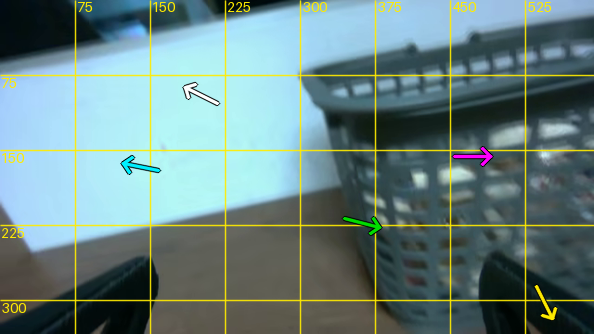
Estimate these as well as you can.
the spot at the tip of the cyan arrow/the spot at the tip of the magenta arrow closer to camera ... the spot at the tip of the magenta arrow
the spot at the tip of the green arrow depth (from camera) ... 264 mm
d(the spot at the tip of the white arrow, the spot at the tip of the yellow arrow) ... 613 mm
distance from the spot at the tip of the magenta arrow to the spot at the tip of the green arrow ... 103 mm
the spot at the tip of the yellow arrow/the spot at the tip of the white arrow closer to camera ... the spot at the tip of the yellow arrow
